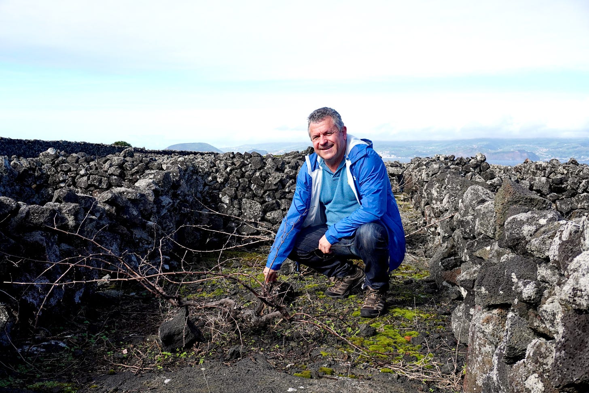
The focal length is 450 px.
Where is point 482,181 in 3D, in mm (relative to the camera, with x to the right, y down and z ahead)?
(4090, -327, 9898)

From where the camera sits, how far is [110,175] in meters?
9.10

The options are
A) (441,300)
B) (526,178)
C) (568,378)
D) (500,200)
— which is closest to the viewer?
(568,378)

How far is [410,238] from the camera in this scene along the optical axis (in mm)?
9539

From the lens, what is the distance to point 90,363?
443 centimetres

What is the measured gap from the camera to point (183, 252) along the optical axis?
8.48m

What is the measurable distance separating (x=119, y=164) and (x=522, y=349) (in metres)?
8.18

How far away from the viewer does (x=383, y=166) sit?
557cm

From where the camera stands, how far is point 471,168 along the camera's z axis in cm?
1497

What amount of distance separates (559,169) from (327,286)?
803 centimetres

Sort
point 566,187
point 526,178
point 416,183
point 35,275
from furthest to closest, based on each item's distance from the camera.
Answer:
point 416,183, point 526,178, point 566,187, point 35,275

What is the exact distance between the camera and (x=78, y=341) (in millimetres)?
4828

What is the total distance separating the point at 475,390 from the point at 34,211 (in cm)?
491

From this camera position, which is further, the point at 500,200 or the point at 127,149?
the point at 127,149

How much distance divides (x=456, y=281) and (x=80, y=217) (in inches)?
188

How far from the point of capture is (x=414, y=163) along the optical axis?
17.8 m

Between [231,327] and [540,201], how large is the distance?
10.9 ft

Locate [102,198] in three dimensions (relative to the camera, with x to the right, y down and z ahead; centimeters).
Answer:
(-286, 2, 677)

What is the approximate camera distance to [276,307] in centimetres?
490

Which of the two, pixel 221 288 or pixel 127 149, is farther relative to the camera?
pixel 127 149

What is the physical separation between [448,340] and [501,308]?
145 cm

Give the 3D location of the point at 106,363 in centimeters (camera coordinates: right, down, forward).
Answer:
(-184, 163, 445)

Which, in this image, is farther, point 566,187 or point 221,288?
point 566,187
